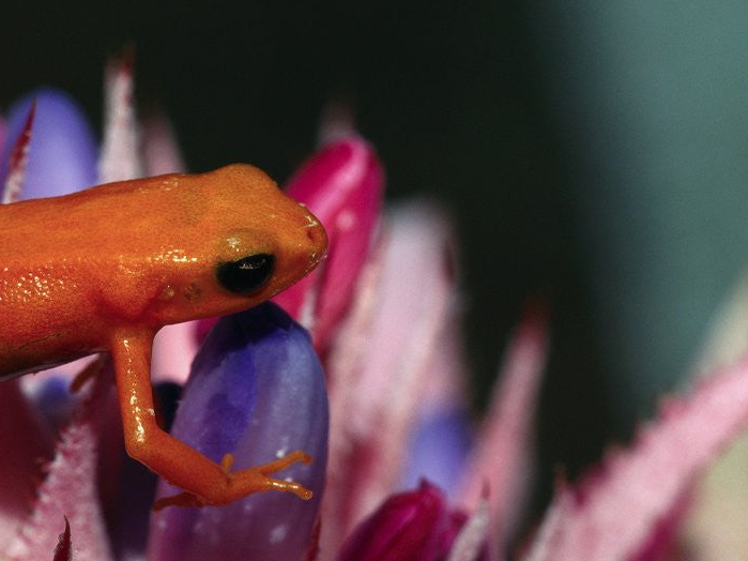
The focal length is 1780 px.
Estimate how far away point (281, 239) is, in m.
0.071
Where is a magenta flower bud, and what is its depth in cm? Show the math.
Pixel: (345, 225)
Edges: (317, 348), (353, 137)
Size in pixels = √((353 − 317)² + (348 − 137)²) = 214 px
True size ≈ 1.0 cm
Distance from the camera = focal length × true size / size in pixels = 1780 × 1.0 / 214 = 8.3 cm
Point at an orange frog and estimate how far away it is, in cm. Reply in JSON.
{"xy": [24, 318], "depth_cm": 7.0}
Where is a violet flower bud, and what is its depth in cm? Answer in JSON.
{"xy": [255, 530], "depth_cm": 7.3}
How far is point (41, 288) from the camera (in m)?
0.070
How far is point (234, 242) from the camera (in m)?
0.070
